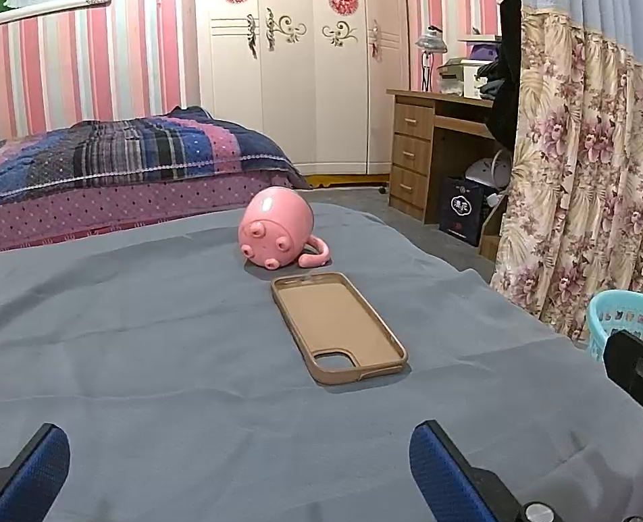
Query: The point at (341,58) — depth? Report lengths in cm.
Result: approximately 272.1 centimeters
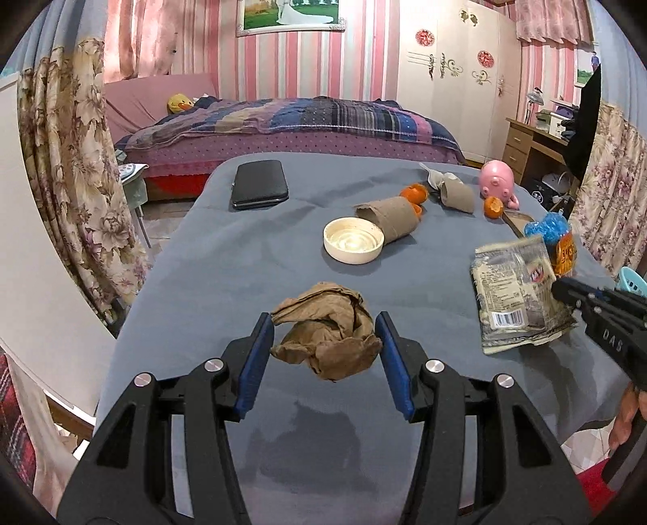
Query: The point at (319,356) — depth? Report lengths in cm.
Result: approximately 9.9 centimeters
